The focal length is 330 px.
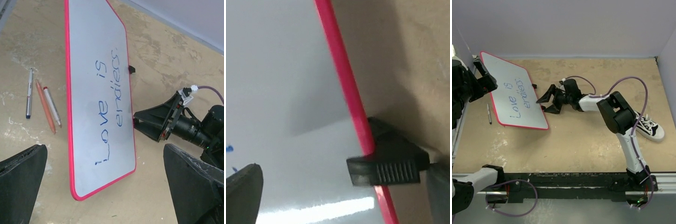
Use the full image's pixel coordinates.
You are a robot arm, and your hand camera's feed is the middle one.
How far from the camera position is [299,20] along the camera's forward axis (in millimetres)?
139

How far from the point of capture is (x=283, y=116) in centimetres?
15.7

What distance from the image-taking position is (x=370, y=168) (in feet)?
0.446

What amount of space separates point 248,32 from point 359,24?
5.0cm

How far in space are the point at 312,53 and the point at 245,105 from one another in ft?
0.151

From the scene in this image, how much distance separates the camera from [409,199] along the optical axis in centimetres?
16.3

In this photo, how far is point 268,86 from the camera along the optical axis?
154 millimetres

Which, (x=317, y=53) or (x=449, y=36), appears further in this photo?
(x=317, y=53)

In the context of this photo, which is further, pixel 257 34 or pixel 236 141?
pixel 236 141

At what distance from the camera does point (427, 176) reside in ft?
0.449

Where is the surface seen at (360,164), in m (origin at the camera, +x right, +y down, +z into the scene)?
(0.010, 0.023, 0.138)

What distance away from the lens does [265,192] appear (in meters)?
0.178

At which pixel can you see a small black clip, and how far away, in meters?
(387, 164), 0.133 meters

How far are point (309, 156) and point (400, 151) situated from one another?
0.156 feet

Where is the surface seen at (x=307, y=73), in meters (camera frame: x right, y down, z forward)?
(-0.013, -0.017, 0.145)

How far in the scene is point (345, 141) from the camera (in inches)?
5.91

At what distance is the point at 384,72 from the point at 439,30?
0.044 metres

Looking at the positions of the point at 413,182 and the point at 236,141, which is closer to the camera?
the point at 413,182
